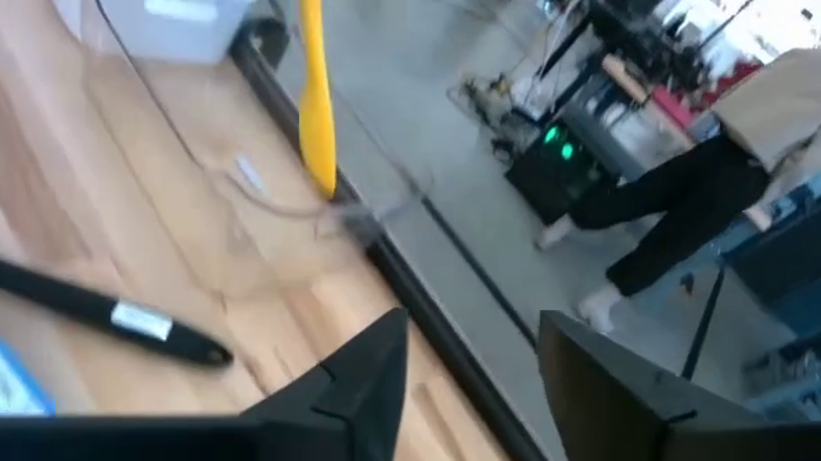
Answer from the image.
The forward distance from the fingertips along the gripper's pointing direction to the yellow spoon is 142 millimeters.
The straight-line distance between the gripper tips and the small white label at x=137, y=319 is 227 millimeters.
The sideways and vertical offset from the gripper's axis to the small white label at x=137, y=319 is 176 millimeters left and 68 millimeters down.
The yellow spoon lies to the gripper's left.
